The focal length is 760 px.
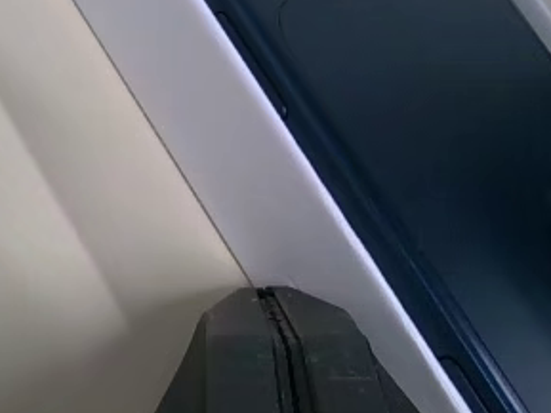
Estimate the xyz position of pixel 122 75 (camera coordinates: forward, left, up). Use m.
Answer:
(0.112, 0.023, 0.020)

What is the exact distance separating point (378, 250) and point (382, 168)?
0.012 metres

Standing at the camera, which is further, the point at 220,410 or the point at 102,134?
the point at 102,134

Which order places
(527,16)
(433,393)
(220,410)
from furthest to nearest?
1. (527,16)
2. (433,393)
3. (220,410)

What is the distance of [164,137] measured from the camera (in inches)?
4.34

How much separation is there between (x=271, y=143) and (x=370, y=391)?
0.123 ft

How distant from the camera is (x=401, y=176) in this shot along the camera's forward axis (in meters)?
0.102

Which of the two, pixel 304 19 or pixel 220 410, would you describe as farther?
pixel 304 19

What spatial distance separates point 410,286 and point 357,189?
1.4 centimetres

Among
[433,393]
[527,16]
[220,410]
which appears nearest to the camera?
[220,410]

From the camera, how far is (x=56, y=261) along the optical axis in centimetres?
9.0

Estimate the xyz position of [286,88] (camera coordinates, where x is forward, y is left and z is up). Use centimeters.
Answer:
(9.8, -0.1, 1.5)

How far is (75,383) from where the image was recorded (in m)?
0.089

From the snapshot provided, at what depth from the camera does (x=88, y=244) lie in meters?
0.095

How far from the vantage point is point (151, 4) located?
0.344 feet

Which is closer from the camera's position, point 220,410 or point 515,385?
point 220,410

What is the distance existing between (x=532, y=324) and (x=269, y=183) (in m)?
0.040

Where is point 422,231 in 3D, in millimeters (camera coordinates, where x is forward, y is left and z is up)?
(98, -19, -3)

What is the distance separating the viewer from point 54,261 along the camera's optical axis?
9.0cm

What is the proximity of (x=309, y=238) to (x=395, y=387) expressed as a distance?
0.025 meters

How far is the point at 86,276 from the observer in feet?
0.301

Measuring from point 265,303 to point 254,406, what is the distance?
0.084 ft

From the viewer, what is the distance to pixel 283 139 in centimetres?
9.5
